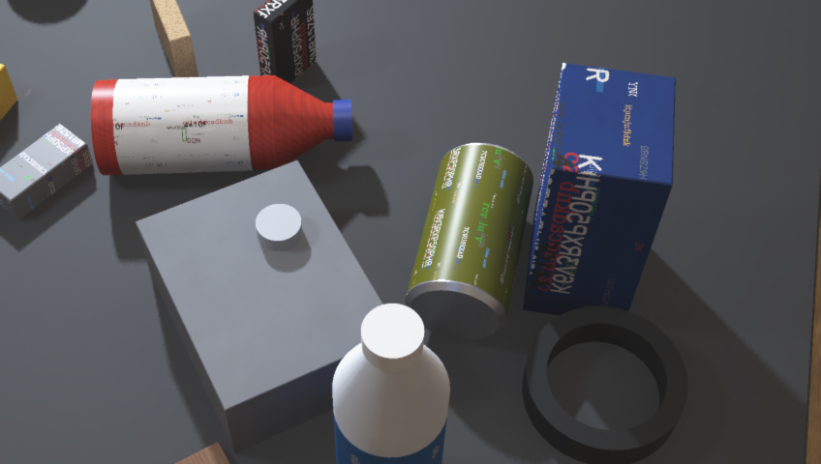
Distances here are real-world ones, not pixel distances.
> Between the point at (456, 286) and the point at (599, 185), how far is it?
114 mm
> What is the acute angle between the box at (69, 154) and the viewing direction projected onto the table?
38°
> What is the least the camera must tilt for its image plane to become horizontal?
35°
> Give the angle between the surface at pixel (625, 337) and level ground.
90°
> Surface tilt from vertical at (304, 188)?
90°
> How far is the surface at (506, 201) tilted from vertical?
56°
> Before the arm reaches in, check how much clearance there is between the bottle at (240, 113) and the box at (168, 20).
36 mm
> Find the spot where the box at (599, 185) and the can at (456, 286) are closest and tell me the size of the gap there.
4 mm
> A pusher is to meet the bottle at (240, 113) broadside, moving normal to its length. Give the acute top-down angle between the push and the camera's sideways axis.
84°
